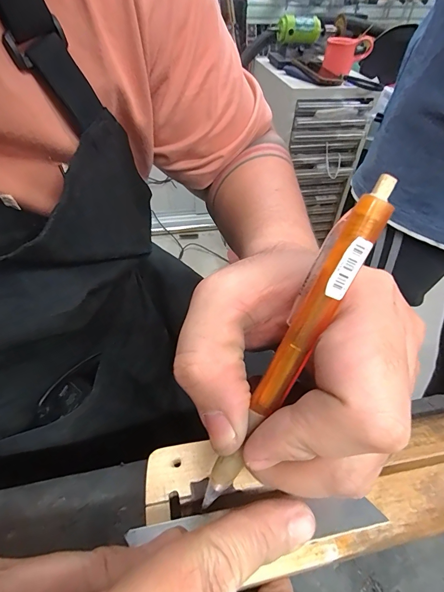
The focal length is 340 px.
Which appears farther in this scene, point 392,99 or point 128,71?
point 392,99

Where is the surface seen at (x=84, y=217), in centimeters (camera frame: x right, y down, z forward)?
(-9.1, -5.2, 22.2)

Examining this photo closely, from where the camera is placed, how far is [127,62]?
0.216 meters

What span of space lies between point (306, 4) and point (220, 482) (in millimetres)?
1744

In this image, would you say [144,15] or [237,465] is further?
[144,15]

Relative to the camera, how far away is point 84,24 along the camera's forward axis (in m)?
0.192

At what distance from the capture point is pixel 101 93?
214 millimetres

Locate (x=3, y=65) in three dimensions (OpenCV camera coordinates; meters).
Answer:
(-0.112, -0.118, 0.172)

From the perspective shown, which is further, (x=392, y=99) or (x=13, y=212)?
(x=392, y=99)

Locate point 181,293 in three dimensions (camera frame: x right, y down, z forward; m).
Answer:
(-0.056, -0.004, 0.471)

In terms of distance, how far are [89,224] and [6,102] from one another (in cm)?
7.7

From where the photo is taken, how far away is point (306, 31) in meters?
1.052

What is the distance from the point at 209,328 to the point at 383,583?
0.139 meters

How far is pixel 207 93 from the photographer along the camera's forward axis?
0.275 meters

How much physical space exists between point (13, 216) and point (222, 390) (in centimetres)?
18.3

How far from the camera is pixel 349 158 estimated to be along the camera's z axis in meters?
1.116

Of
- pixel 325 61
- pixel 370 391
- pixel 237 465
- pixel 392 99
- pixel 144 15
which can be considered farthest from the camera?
pixel 325 61

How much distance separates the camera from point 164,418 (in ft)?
1.276

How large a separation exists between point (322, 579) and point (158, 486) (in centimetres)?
8.3

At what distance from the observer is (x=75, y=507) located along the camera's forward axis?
163mm

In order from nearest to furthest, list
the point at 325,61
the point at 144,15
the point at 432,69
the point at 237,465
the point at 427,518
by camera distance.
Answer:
the point at 237,465
the point at 427,518
the point at 144,15
the point at 432,69
the point at 325,61

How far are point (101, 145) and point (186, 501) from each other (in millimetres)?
216

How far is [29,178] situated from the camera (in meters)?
0.216
